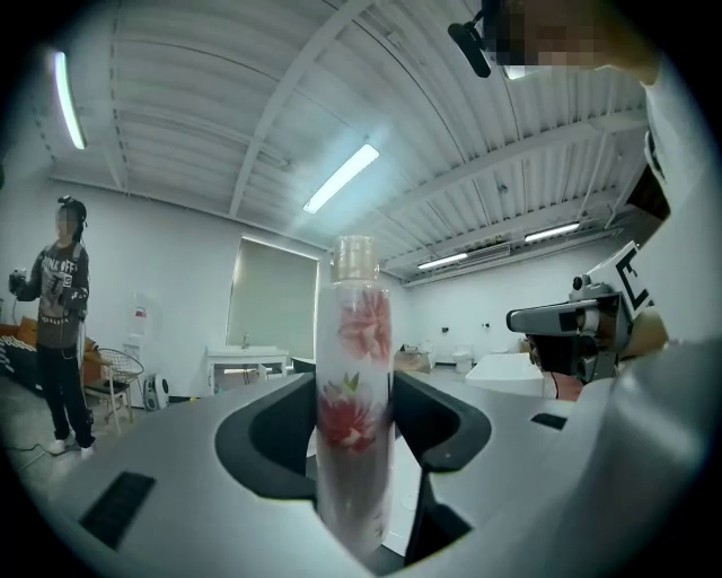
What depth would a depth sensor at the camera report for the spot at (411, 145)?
around 1.46 meters
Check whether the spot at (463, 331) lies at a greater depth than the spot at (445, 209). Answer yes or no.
yes
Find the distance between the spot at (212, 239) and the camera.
around 2.08 meters
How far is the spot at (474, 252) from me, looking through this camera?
around 3.48 meters
